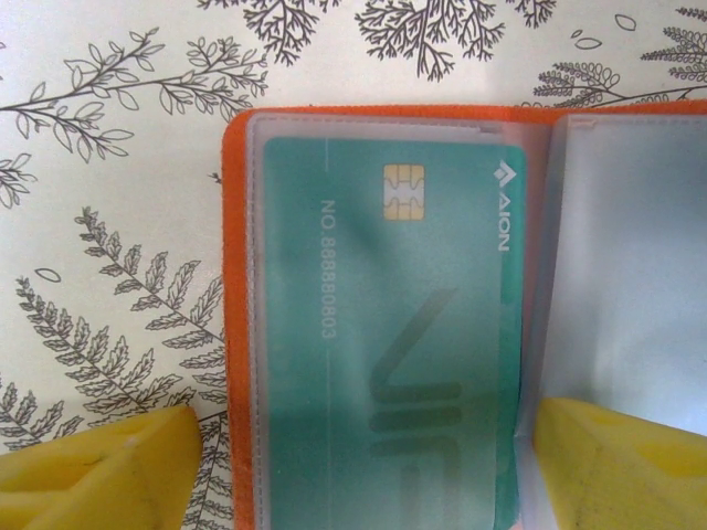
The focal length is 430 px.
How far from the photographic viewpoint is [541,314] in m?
0.091

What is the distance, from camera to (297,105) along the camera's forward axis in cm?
9.3

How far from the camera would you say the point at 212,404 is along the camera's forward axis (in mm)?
95

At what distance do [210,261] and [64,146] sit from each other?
0.038m

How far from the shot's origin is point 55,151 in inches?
3.52

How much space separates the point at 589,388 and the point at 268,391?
68mm

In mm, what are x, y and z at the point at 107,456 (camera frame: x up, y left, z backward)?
(-31, 41, -70)

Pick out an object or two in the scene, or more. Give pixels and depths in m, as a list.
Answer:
- card holder (231, 331): 0.090 m
- teal credit card (387, 331): 0.086 m

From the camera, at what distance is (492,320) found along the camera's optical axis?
0.291 feet

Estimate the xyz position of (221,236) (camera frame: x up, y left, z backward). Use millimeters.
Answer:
(6, 29, -93)

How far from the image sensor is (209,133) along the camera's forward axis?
0.092 meters

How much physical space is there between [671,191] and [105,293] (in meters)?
0.122

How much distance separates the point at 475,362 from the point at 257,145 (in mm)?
62

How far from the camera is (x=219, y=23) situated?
91mm

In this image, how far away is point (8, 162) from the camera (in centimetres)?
8.9
